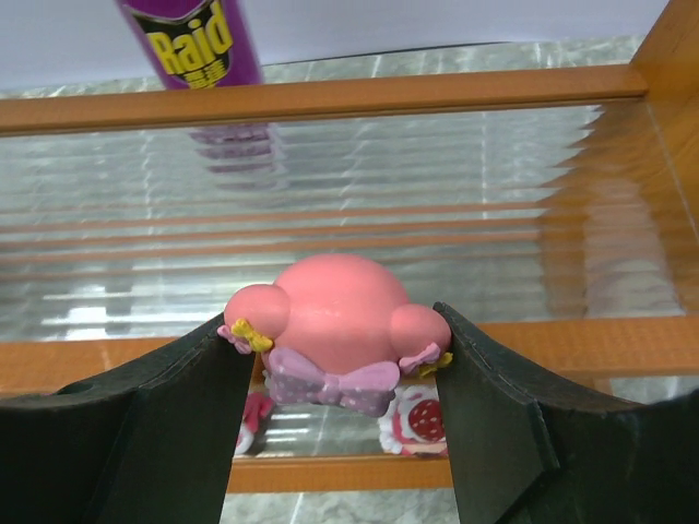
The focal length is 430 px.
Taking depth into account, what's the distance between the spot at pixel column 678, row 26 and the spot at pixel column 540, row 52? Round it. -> 28 cm.
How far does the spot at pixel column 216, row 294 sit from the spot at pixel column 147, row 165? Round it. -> 15 cm.
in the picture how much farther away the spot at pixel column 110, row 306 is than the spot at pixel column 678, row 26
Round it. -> 16 cm.
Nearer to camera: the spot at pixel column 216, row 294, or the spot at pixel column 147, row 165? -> The spot at pixel column 216, row 294.
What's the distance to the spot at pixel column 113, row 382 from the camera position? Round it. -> 8 cm.
